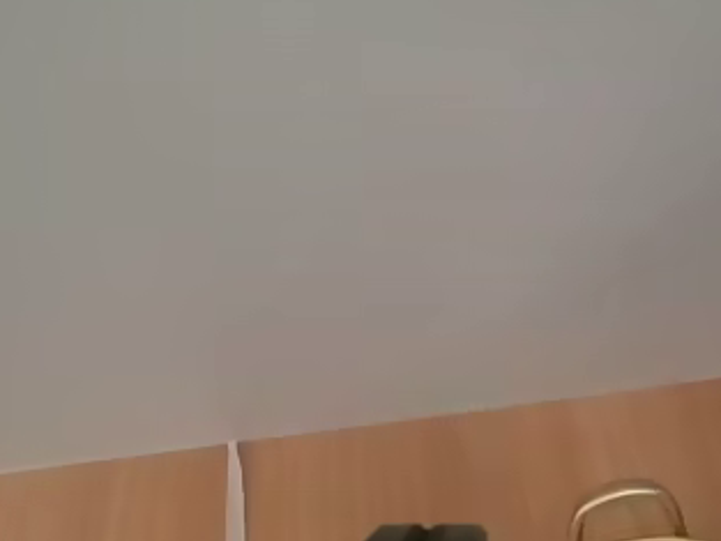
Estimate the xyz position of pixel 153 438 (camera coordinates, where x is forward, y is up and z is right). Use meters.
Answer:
(0.556, -0.101, -0.120)

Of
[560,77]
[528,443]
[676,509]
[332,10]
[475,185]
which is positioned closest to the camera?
[332,10]

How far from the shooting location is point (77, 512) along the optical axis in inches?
21.93

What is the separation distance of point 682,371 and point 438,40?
29.0 cm

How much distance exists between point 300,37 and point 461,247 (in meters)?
0.133

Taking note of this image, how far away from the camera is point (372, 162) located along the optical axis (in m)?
0.362

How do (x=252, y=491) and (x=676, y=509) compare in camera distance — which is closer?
(x=676, y=509)

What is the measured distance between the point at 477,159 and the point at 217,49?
0.107m

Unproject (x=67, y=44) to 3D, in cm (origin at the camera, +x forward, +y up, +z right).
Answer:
(31.5, 7.2, -9.2)

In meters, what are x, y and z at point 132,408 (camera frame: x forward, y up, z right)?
(0.523, -0.078, -0.124)

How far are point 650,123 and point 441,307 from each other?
5.81 inches

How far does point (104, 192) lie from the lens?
37.5 cm

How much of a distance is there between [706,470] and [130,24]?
1.215 feet

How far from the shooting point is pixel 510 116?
1.119 ft

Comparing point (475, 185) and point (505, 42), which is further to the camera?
point (475, 185)

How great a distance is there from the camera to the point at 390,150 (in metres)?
0.356

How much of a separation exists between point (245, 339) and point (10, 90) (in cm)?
17.6

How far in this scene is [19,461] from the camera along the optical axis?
0.574m

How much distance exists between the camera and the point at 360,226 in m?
0.394

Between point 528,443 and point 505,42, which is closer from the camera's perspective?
point 505,42

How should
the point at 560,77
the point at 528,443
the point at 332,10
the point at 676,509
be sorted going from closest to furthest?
the point at 332,10
the point at 560,77
the point at 676,509
the point at 528,443

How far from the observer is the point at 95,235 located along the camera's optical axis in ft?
1.303

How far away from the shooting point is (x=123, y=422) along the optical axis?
0.538 metres
